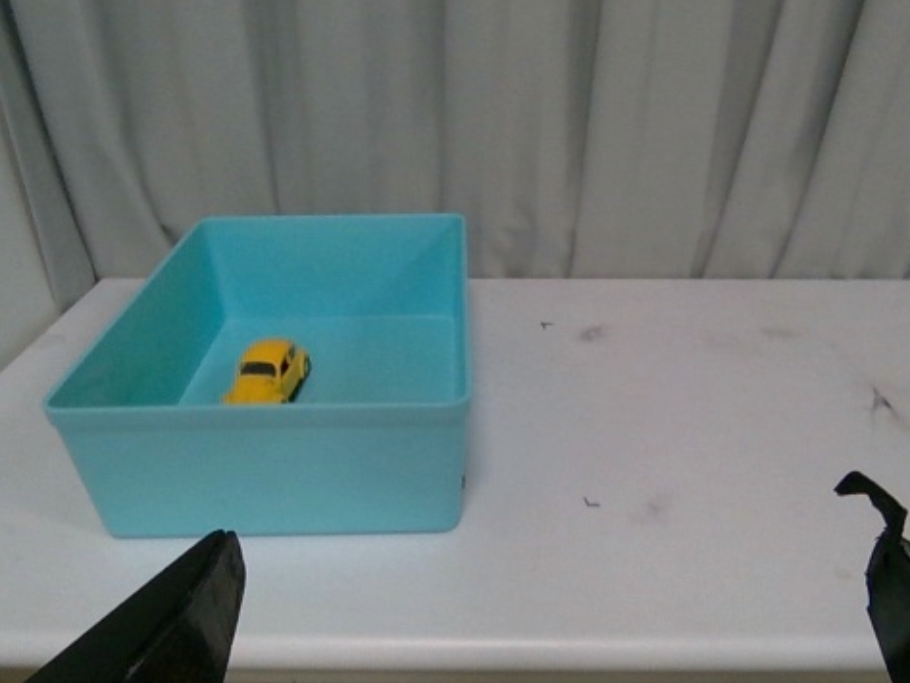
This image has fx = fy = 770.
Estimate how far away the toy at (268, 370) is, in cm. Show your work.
True span: about 5.7 cm
Edge pixels: (237, 370), (308, 370)
Apparent span = 308 - 237 = 71 px
Depth = focal length * true span / apparent span = 770 * 5.7 / 71 = 61.8 cm
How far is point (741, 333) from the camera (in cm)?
71.4
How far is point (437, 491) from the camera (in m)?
0.459
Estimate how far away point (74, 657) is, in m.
0.073
